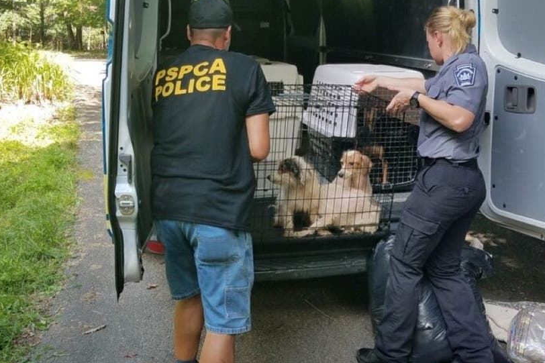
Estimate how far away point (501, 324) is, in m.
3.48
